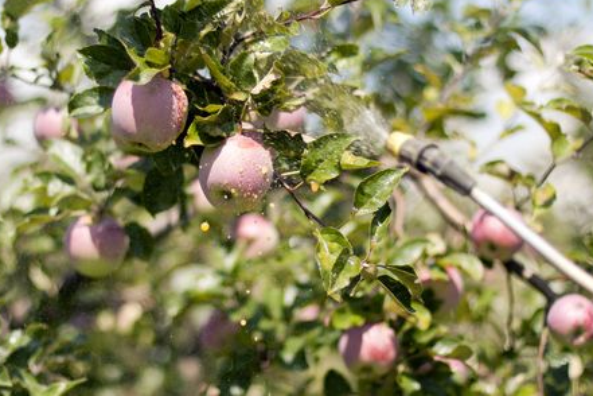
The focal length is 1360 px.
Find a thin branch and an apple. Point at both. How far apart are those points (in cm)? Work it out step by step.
Thin branch: at (296, 20), depth ≈ 132.0 cm
Apple: at (235, 174), depth ≈ 124.5 cm
Difference in the image plane ≈ 15.9 cm
Depth difference = 132.0 - 124.5 = 7.5 cm
Distance = sqrt(difference in the image plane^2 + depth difference^2) = sqrt(15.9^2 + 7.5^2) = 17.6 cm
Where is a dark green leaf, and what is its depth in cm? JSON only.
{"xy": [335, 260], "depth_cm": 126.4}
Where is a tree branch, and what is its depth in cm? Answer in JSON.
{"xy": [300, 204], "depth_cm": 128.5}
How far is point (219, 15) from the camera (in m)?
1.307
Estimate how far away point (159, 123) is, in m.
1.260
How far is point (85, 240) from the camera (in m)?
1.740
